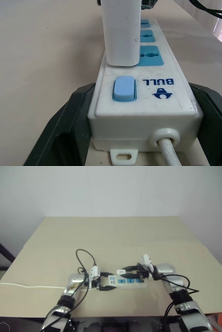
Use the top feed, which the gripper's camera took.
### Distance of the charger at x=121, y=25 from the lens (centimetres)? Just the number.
8.6

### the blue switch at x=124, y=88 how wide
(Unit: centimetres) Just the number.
1.2

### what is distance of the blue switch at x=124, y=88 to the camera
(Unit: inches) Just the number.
3.3

